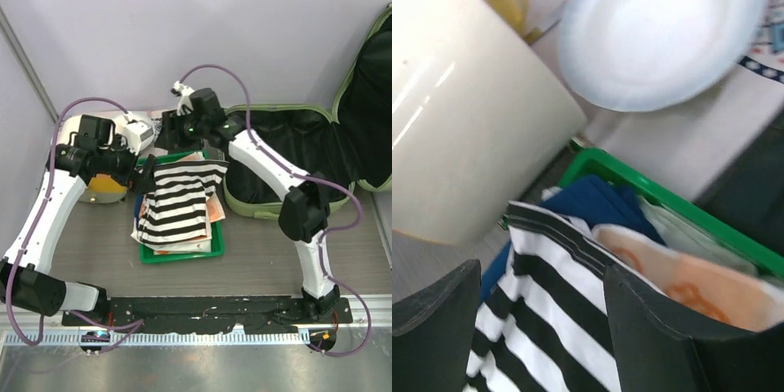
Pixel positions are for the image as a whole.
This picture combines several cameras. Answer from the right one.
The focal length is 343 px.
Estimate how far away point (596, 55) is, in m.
0.375
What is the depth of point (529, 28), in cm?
45.4
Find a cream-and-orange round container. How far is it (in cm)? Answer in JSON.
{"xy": [414, 114], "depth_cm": 22.6}
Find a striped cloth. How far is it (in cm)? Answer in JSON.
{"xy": [554, 340], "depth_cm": 25.5}
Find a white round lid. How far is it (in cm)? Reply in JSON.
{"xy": [658, 44], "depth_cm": 34.9}
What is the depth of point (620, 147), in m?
0.366
